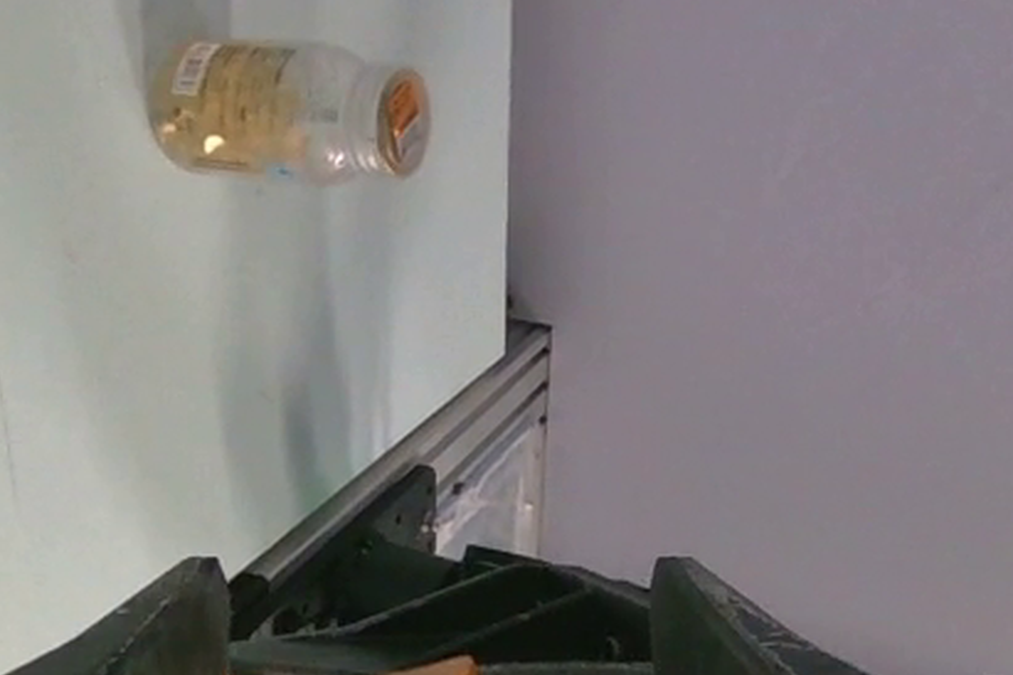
[INFO] the vial at pixel (264,109) estimated length: 103 millimeters
[INFO] the vial at pixel (264,109) grip opening: 45 millimeters
[INFO] the vial at pixel (264,109) distance to camera: 369 millimeters
